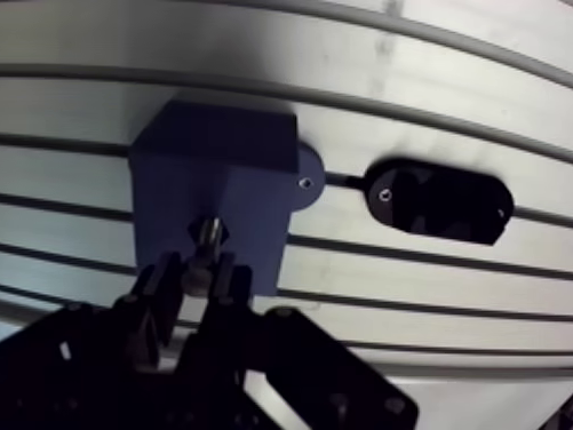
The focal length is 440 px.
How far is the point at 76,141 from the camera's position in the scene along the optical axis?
26.0 cm

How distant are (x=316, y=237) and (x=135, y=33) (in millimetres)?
172

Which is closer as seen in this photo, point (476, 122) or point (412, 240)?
point (476, 122)

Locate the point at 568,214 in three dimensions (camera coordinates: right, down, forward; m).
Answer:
(0.210, -0.002, 0.277)

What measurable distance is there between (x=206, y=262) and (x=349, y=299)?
0.180m

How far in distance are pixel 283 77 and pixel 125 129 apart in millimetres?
100

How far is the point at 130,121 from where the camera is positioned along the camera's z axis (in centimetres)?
24.8

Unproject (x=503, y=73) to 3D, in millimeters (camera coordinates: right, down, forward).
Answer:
(127, -83, 225)

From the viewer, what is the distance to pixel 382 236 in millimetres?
292

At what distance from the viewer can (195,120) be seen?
0.719 feet

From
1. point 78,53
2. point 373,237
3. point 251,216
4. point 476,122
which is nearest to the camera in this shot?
point 251,216

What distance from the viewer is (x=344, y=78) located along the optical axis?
0.232 meters

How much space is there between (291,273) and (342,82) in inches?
5.57

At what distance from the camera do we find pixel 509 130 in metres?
0.245

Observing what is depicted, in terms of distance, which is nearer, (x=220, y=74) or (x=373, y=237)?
(x=220, y=74)

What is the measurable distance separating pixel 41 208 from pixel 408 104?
0.847ft

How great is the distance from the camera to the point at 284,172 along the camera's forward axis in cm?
18.8

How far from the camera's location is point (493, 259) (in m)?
0.302

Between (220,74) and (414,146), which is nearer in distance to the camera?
(220,74)

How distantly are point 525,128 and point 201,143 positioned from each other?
0.196m

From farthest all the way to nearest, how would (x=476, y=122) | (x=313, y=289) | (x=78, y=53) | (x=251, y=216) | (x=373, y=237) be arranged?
(x=313, y=289), (x=373, y=237), (x=476, y=122), (x=78, y=53), (x=251, y=216)

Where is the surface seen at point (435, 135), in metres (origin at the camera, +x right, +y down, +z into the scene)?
(0.089, -0.048, 0.249)

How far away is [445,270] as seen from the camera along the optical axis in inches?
12.14
